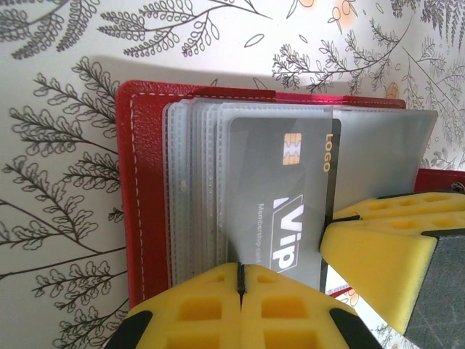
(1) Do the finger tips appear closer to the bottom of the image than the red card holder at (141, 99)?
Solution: yes
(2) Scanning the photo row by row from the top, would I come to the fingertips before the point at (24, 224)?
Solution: no
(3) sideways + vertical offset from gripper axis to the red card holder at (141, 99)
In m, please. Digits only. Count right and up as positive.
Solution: -0.028, 0.057
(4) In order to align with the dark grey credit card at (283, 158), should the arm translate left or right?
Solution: right
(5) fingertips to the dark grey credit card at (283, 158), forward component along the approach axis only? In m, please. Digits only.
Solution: 0.018
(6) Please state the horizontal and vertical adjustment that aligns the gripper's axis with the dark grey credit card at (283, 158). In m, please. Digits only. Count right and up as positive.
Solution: 0.014, 0.036
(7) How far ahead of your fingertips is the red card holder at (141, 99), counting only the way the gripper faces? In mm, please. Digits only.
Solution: 9
